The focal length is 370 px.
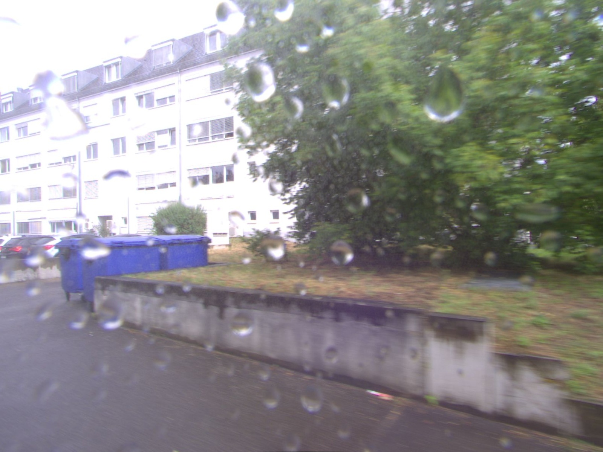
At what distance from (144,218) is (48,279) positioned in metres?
17.5

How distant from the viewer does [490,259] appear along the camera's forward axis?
611 centimetres

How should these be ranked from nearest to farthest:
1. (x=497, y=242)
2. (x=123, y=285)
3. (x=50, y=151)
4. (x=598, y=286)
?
1. (x=598, y=286)
2. (x=123, y=285)
3. (x=497, y=242)
4. (x=50, y=151)

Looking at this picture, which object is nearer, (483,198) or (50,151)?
(483,198)

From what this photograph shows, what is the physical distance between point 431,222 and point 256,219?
1896 cm

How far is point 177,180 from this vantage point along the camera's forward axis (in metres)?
26.8

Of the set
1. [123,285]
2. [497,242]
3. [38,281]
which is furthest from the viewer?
[38,281]

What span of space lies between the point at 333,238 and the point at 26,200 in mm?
40136

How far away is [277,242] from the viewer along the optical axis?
834cm

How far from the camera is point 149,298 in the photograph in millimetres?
5321

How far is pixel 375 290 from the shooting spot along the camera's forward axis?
172 inches

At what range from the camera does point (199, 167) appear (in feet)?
84.9

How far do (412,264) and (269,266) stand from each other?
9.54 feet

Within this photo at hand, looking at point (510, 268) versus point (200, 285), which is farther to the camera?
point (510, 268)

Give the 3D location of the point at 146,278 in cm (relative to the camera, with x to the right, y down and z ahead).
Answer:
(-249, 81, 590)

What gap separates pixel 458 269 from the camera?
21.5 feet

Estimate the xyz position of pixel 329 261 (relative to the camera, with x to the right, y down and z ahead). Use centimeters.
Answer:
(61, 76, 807)

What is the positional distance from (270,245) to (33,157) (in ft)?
121

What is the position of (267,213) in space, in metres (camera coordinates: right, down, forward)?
(-2.14, -0.73, 23.32)

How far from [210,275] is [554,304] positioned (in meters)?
4.53

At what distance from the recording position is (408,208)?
564 centimetres

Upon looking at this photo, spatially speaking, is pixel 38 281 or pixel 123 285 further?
pixel 38 281

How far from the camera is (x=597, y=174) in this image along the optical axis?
4.46 meters
